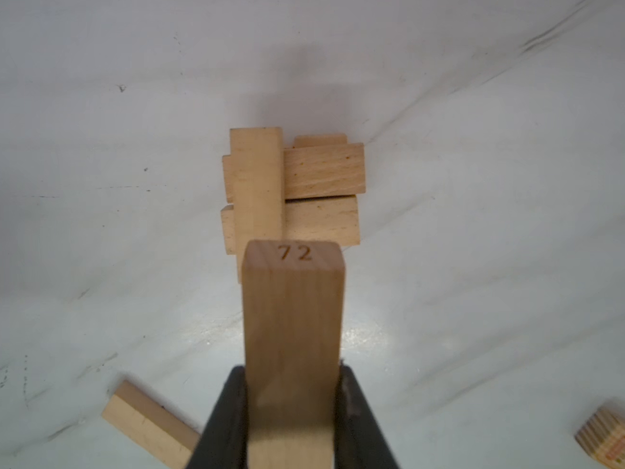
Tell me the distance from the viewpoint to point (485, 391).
Somewhere near 9.6 inches.
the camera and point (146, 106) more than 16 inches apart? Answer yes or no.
No.
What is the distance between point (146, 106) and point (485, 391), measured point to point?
About 11.7 inches.
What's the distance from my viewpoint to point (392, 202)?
Roughly 8.4 inches from the viewpoint.
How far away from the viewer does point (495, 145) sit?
7.9 inches from the camera.
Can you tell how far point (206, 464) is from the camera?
Depth: 2.5 inches.
